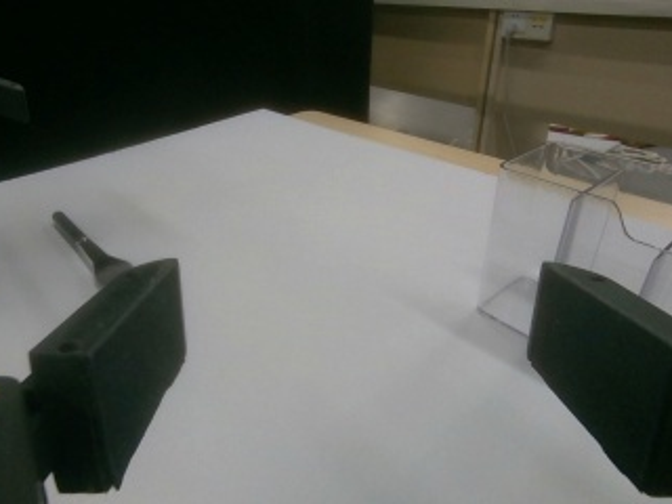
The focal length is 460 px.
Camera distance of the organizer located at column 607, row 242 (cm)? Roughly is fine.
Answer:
22 centimetres
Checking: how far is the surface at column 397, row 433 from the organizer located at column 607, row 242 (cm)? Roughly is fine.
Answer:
14 centimetres
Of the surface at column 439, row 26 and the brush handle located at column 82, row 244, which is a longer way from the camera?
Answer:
the surface at column 439, row 26
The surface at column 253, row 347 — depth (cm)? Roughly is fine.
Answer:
28 centimetres
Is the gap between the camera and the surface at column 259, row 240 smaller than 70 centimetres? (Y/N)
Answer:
Y
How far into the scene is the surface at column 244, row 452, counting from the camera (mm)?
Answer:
220 millimetres
